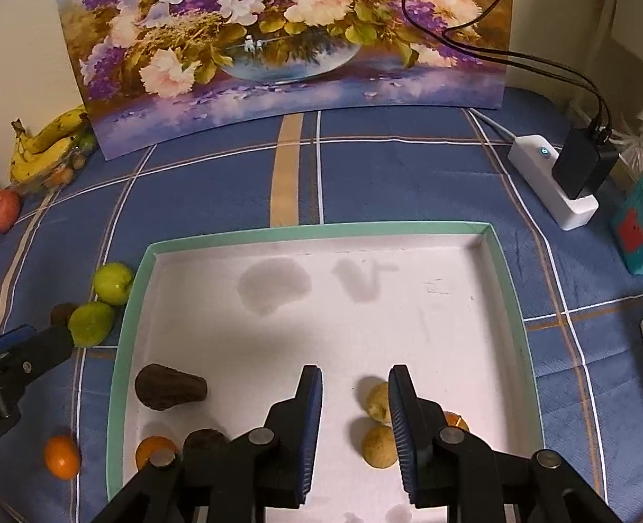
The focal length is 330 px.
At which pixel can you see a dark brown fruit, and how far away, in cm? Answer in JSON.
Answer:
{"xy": [169, 386], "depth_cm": 19.0}

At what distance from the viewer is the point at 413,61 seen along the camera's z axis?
13.06 inches

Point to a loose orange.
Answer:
(61, 456)

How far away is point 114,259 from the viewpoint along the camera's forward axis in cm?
29.0

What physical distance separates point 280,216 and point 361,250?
0.079m

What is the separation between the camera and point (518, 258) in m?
0.240

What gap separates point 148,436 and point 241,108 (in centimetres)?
37.2

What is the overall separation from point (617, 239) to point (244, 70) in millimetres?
467

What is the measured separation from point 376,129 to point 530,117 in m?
0.238

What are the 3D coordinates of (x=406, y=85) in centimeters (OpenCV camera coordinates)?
(10.1, -22.3, 35.6)

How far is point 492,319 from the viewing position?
214 mm

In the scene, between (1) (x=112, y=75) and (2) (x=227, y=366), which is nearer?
(2) (x=227, y=366)

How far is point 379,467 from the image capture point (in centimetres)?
16.0

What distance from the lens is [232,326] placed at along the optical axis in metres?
0.237

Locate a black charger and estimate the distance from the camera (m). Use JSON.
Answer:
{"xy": [565, 177], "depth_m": 0.237}

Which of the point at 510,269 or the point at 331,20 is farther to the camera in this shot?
the point at 331,20

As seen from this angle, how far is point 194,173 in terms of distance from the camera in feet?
1.116

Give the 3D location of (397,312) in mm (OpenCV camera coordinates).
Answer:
(54, 37, 228)

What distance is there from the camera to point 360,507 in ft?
0.520

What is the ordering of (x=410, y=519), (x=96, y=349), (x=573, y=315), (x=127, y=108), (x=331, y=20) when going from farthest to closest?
1. (x=127, y=108)
2. (x=331, y=20)
3. (x=96, y=349)
4. (x=573, y=315)
5. (x=410, y=519)
